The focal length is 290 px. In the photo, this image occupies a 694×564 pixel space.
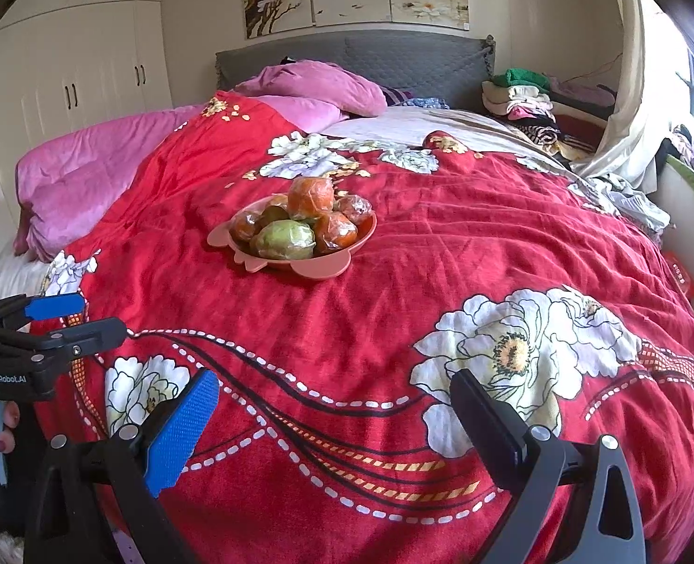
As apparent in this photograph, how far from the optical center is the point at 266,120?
0.544 metres

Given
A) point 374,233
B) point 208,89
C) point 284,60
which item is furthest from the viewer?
point 208,89

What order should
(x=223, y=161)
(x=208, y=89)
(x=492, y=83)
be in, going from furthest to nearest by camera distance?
1. (x=208, y=89)
2. (x=492, y=83)
3. (x=223, y=161)

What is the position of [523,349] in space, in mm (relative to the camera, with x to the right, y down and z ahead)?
(107, 39, 148)

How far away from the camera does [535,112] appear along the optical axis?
1144 millimetres

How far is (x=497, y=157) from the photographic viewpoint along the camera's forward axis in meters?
0.523

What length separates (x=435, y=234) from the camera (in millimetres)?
261

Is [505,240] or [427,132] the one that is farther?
[427,132]

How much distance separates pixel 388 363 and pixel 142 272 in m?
0.256

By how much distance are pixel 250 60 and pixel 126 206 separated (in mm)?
2128

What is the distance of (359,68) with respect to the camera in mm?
1653

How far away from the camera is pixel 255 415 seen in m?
0.140

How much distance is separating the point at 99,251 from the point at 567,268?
20.98 inches

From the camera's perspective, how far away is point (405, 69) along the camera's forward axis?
1.595 metres

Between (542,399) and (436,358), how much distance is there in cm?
7.1

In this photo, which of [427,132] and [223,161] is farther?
[427,132]

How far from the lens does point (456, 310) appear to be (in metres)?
0.189

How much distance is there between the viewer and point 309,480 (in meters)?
0.114

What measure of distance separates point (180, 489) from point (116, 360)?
4.43 inches

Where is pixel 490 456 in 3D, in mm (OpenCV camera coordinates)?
(45, 53, 69)

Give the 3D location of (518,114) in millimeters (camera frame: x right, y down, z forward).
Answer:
(969, -943, 1203)

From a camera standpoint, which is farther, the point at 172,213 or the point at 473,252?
the point at 172,213

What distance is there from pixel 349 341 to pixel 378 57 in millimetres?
2166
